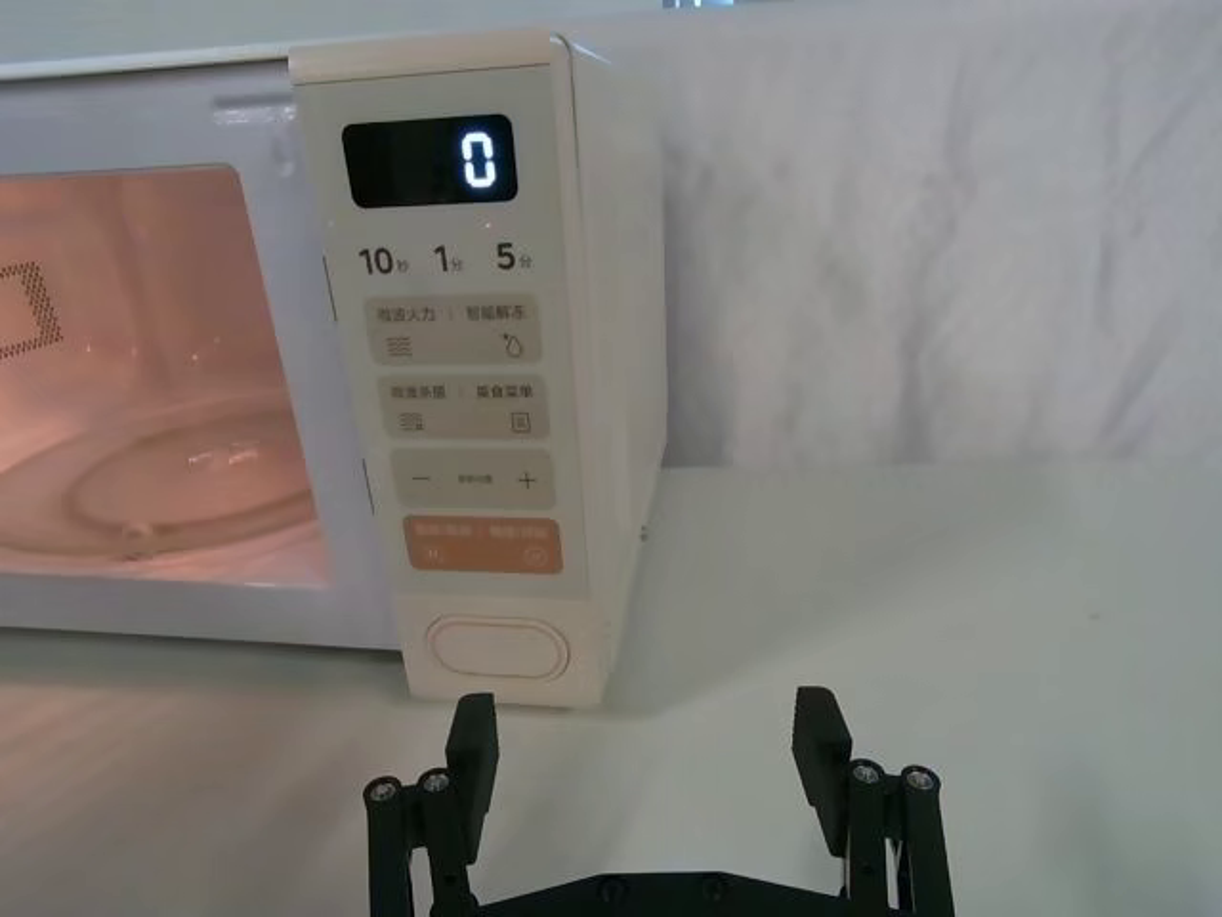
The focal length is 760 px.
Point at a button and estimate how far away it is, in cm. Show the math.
Position in the image: (493, 648)
Opposite edges: (429, 644), (567, 651)
Span in the image = sqrt((567 - 429)^2 + (651 - 644)^2) = 138 px
Real span: about 5.5 cm
Depth = focal length * real span / span in the image = 760 * 5.5 / 138 = 30.3 cm
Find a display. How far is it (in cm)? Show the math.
Position in the image: (440, 161)
Opposite edges: (348, 168), (514, 156)
Span in the image = sqrt((514 - 348)^2 + (168 - 156)^2) = 166 px
Real span: about 5.1 cm
Depth = focal length * real span / span in the image = 760 * 5.1 / 166 = 23.3 cm
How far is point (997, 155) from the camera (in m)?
0.506
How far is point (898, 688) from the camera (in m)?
0.317
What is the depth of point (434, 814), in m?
0.145
